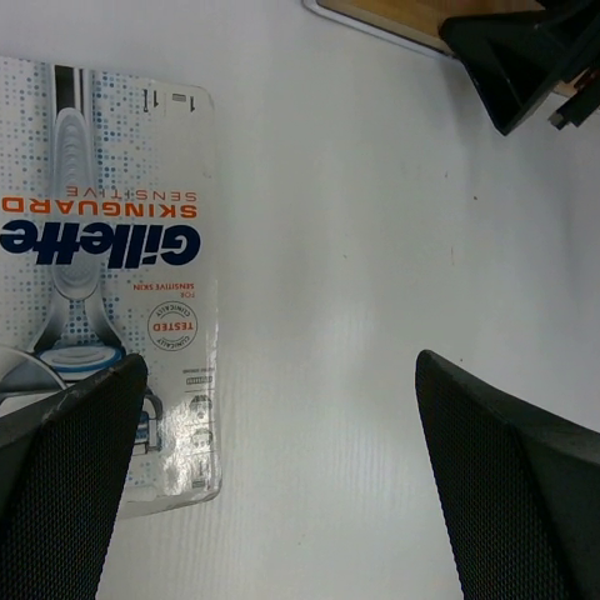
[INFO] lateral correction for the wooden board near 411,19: 8.2 centimeters right
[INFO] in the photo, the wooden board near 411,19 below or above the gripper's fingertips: above
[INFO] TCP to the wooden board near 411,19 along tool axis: 24.3 centimeters
